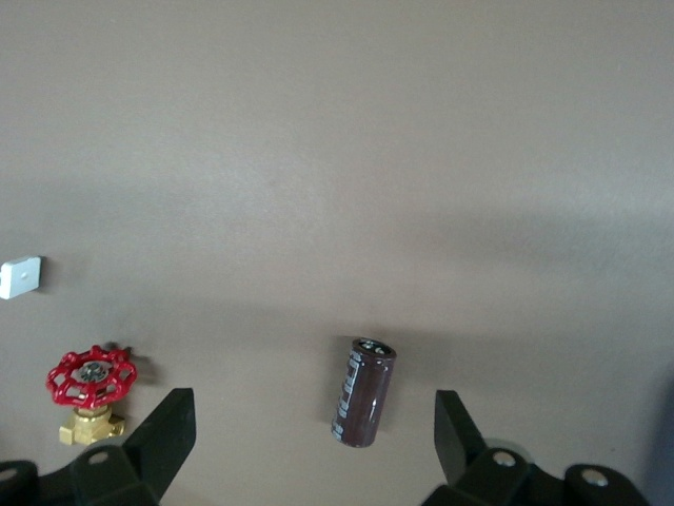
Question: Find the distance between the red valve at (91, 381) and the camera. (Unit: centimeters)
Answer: 26.2 centimeters.

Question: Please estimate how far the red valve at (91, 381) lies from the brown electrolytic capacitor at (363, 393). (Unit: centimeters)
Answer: 17.6 centimeters.

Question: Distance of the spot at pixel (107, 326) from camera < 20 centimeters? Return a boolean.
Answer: False

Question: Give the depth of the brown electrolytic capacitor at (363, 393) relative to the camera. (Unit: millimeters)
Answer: 249 millimeters.

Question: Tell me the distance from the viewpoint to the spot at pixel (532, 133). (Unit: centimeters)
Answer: 24.7 centimeters.

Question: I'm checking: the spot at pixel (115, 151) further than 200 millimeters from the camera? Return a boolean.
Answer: True

